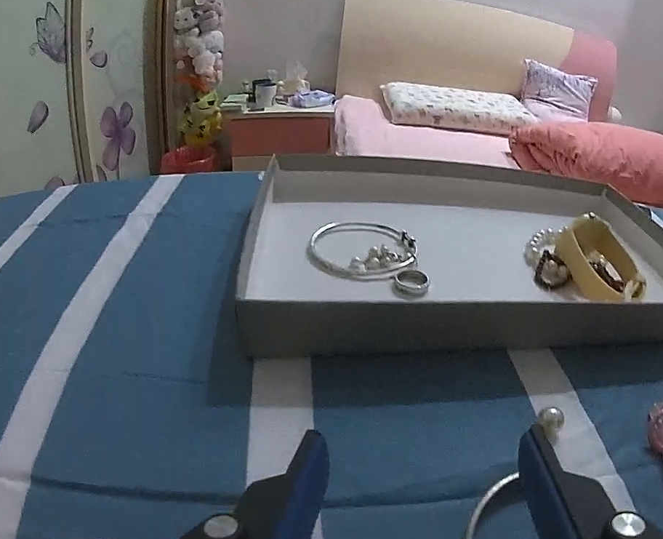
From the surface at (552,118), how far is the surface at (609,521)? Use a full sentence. A straight line from the surface at (552,118) to the surface at (609,521) would be 218.3 cm long.
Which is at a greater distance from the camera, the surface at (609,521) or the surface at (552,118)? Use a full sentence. Comparing how far the surface at (609,521) and the surface at (552,118) are from the camera, the farther is the surface at (552,118).
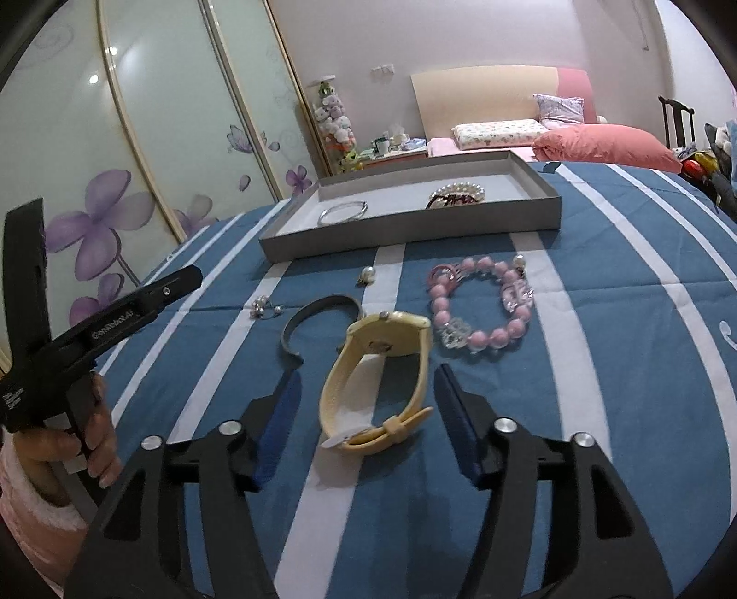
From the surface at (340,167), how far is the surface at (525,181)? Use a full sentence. A straight line from the surface at (340,167) to the surface at (525,181) would be 209.4 cm long.
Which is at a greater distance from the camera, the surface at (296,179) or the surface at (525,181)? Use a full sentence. Comparing how far the surface at (296,179) and the surface at (525,181) are from the camera, the farther is the surface at (296,179).
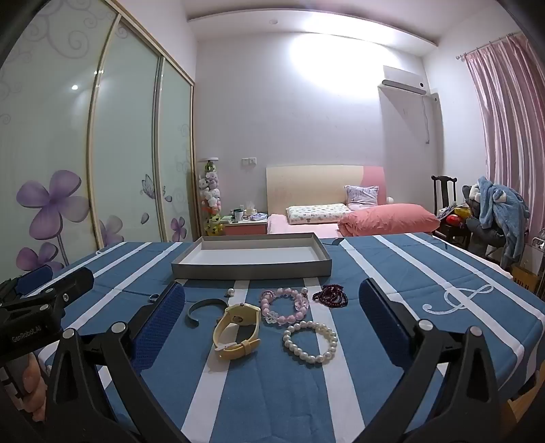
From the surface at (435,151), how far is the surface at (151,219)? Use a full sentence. A straight line from the surface at (435,151) to the surface at (151,219) would be 366.6 cm long.
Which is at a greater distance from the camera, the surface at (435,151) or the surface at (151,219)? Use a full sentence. Comparing how far the surface at (435,151) and the surface at (151,219) are from the camera, the farther is the surface at (435,151).
